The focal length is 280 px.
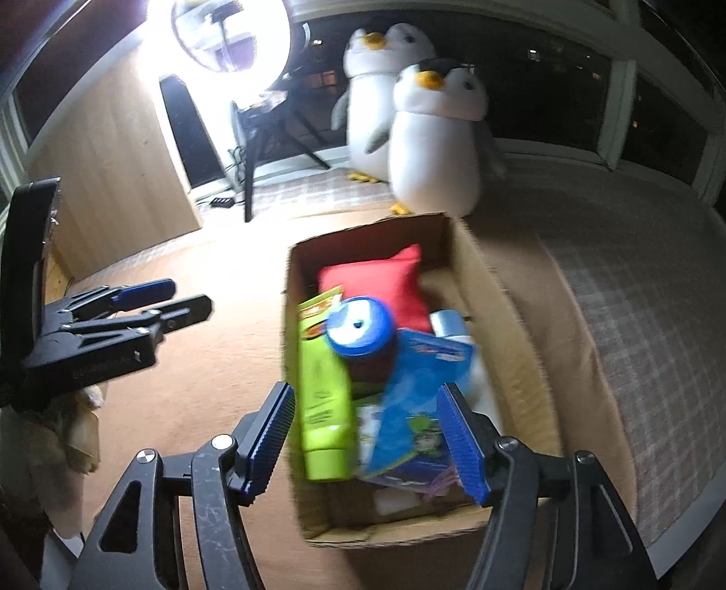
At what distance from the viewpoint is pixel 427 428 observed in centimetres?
16.9

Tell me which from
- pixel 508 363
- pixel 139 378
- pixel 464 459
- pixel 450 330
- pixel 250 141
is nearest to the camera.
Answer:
pixel 464 459

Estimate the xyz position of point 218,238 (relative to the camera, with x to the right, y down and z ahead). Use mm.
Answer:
(-243, -128, 409)

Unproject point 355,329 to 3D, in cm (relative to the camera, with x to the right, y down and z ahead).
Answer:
(-0.6, 1.0, 19.0)

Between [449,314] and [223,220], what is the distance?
16.88 inches

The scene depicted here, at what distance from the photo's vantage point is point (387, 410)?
0.584ft

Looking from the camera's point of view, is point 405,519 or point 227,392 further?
point 227,392

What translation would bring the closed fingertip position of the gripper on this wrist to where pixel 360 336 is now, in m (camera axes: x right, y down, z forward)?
(-0.004, -0.023, 0.057)

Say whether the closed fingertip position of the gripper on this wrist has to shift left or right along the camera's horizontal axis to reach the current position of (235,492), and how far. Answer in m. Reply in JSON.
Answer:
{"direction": "left", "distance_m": 0.035}

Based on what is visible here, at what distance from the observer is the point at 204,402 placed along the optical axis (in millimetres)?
249

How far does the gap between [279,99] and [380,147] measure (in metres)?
0.205

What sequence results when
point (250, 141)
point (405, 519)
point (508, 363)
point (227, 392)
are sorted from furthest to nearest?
point (250, 141)
point (227, 392)
point (508, 363)
point (405, 519)

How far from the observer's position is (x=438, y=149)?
0.252 meters

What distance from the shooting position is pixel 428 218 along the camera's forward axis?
0.853ft

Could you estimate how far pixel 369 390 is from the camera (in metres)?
0.191

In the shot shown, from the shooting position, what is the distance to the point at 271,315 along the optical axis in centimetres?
29.8

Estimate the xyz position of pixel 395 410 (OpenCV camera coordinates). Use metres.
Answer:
(0.021, 0.063, 0.177)

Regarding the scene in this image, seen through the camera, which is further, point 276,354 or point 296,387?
point 276,354

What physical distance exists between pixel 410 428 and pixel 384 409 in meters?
0.022

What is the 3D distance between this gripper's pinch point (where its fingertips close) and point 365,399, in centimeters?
6.5

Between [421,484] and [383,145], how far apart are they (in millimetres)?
372

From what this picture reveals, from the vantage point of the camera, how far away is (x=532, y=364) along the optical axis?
0.167 metres

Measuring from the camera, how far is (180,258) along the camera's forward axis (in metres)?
0.400

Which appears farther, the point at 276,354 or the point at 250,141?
the point at 250,141

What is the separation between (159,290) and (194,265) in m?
0.222

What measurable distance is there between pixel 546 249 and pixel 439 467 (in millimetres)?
293

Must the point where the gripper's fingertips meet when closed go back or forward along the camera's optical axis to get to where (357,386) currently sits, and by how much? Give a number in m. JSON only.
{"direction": "forward", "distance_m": 0.060}
